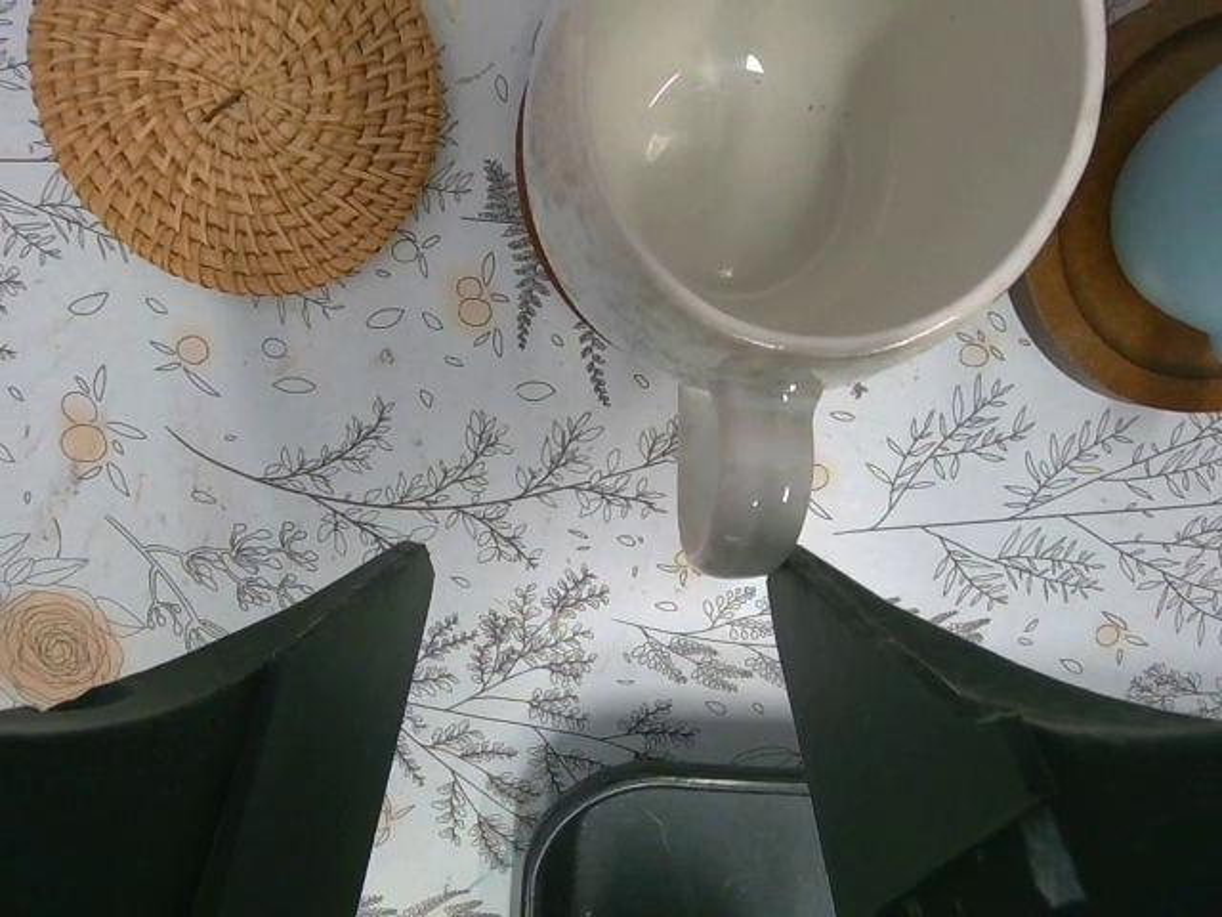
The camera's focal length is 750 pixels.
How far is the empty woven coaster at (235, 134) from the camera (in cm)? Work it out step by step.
Actual size ≈ 9.6 cm
Edges: (50, 148), (436, 148)
Apparent size = 436 - 50 = 386 px
Depth = focal length · actual size / apparent size = 750 · 9.6 / 386 = 18.7 cm
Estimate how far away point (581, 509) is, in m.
0.21
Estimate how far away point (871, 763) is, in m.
0.10
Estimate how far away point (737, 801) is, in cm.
23.3
